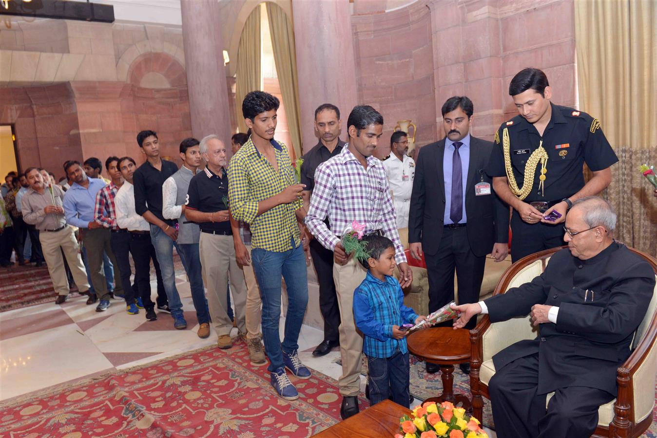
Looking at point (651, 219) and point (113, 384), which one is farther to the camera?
point (651, 219)

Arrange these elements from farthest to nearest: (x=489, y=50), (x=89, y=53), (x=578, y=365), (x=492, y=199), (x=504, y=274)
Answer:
(x=89, y=53), (x=489, y=50), (x=492, y=199), (x=504, y=274), (x=578, y=365)

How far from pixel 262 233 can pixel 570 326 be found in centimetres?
182

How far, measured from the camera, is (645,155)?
4.83 metres

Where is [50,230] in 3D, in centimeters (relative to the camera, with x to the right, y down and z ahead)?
(-348, 14, 635)

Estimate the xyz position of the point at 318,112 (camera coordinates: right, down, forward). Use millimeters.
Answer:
(-69, -777, 3688)

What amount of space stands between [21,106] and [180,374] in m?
9.39

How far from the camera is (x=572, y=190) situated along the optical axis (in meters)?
2.91

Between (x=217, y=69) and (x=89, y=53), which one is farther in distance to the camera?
(x=89, y=53)

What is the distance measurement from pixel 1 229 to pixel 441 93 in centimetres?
844

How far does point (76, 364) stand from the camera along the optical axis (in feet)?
14.5

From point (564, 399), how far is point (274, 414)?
1766 millimetres

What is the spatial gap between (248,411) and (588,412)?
2.03 m

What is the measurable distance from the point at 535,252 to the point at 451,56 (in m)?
3.95

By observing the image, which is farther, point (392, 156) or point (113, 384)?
point (392, 156)

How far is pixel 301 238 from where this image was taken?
378cm

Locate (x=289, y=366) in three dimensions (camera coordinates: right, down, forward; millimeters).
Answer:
(-283, 1079, 3701)

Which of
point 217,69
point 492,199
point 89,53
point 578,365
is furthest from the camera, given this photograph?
point 89,53

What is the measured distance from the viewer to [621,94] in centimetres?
496

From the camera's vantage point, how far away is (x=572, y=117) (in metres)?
2.90

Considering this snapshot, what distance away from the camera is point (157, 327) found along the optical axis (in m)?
5.22

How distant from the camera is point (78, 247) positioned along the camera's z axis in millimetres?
6617

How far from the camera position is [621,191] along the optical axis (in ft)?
16.5
